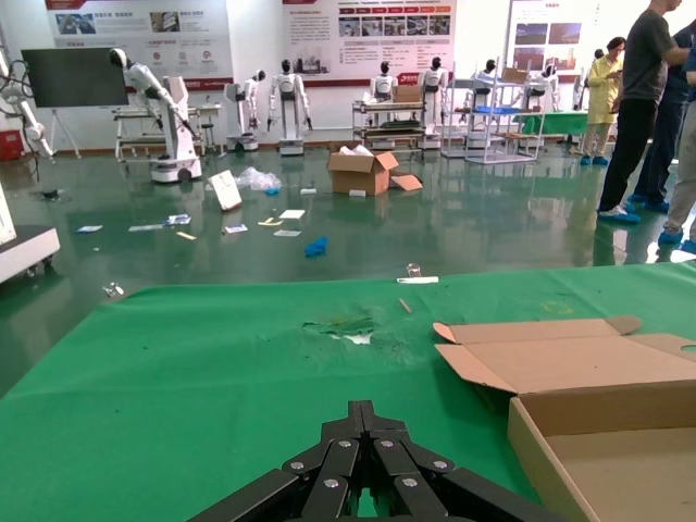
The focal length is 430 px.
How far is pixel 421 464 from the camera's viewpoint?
12.4 cm

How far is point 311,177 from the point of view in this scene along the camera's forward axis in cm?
454.2

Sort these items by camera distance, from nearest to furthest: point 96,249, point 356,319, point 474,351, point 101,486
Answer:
point 101,486
point 474,351
point 356,319
point 96,249

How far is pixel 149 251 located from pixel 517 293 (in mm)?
2586

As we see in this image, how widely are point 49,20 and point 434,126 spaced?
4743mm

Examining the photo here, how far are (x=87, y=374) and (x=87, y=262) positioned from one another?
8.002ft

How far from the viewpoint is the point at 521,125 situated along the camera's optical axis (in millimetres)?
5290

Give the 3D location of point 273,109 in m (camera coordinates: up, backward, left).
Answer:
(1.942, -5.530, 0.929)

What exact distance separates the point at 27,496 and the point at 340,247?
2480 millimetres

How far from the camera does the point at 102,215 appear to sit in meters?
3.49

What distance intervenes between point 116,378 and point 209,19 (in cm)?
566.3

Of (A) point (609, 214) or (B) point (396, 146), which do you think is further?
(B) point (396, 146)

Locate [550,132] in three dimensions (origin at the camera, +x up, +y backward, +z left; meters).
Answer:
(1.577, -5.270, -2.559)

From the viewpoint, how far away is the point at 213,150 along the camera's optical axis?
5.60m

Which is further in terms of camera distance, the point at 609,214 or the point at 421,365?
the point at 609,214

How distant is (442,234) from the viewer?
118.24 inches

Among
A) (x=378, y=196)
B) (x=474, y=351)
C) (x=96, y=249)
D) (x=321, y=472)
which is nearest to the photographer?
(x=321, y=472)

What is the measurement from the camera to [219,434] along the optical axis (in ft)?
1.45

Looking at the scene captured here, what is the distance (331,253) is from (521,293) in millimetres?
2022

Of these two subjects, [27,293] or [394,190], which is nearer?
[27,293]

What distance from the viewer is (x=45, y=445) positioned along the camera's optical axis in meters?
0.43

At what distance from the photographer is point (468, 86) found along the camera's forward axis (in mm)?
4948

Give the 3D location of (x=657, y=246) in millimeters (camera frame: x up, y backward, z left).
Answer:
(77, -2571, -1903)
